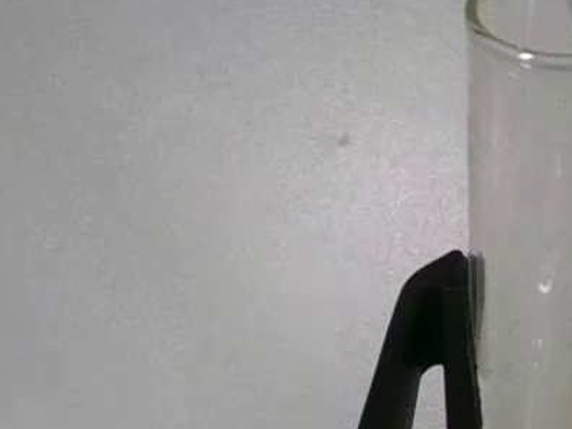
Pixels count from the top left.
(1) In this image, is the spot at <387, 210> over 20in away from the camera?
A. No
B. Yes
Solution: A. No
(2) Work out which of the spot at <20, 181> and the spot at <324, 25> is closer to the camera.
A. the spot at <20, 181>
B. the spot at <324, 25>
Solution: B. the spot at <324, 25>
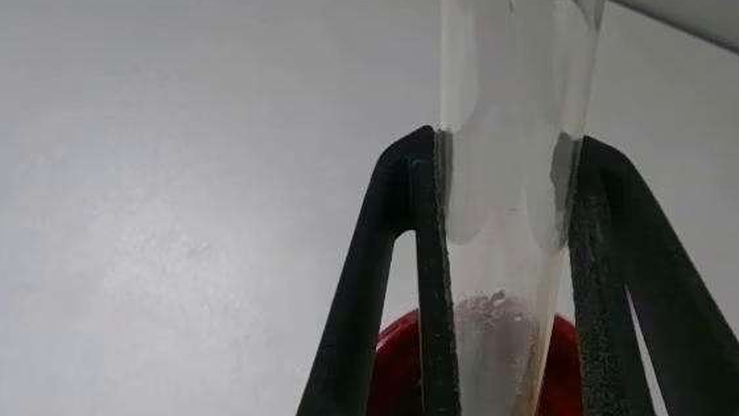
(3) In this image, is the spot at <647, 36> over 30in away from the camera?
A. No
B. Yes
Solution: A. No
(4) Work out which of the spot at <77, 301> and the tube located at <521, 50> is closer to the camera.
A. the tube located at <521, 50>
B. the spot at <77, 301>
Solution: A. the tube located at <521, 50>
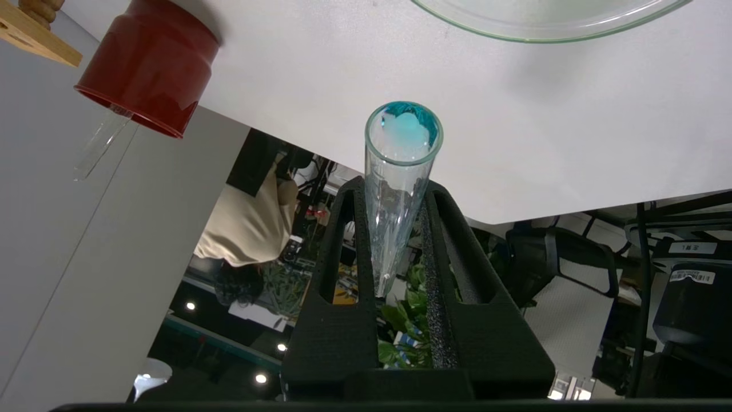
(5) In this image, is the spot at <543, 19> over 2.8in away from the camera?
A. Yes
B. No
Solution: A. Yes
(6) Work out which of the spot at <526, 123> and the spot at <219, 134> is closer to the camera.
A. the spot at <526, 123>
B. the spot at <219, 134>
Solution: A. the spot at <526, 123>
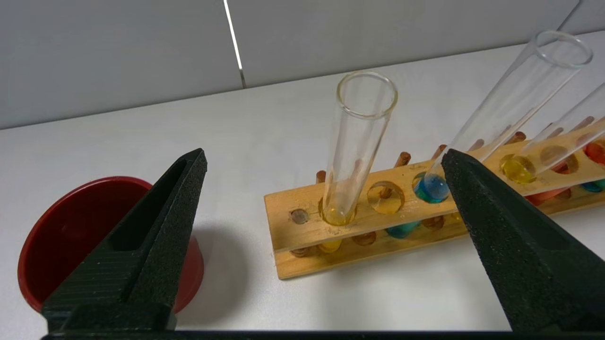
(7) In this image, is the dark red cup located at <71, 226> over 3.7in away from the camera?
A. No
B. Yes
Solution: B. Yes
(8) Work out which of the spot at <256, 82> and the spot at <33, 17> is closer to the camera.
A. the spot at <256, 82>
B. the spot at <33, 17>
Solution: B. the spot at <33, 17>
